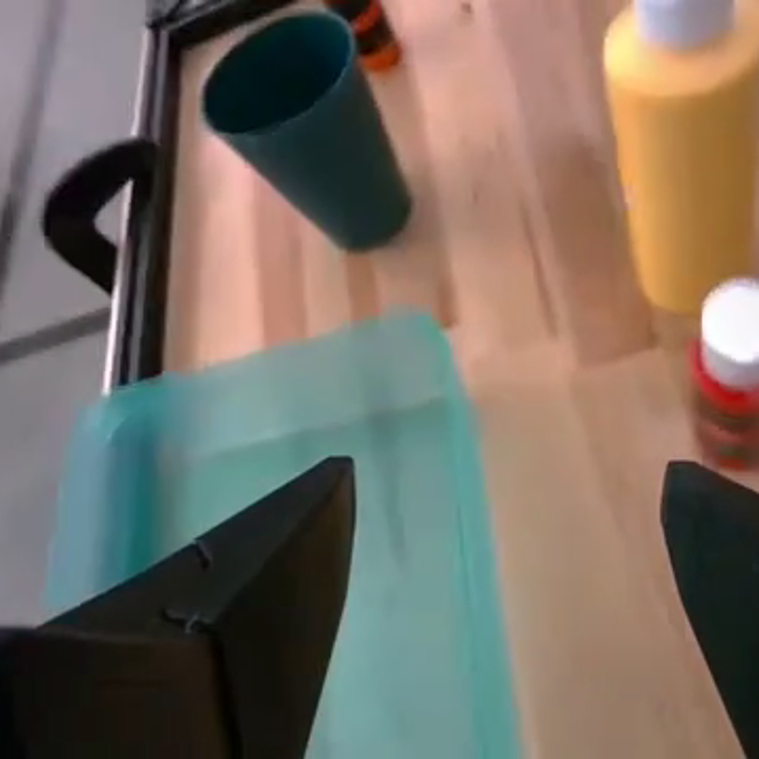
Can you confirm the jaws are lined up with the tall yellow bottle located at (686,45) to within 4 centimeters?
no

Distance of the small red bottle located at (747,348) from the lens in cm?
about 19.8 centimeters

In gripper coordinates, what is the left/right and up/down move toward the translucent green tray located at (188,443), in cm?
left by 14.7 centimeters and down by 9.3 centimeters

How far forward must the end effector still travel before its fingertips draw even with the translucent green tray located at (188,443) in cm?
about 22.3 centimeters

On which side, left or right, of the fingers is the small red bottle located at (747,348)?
right

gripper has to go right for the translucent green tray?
no

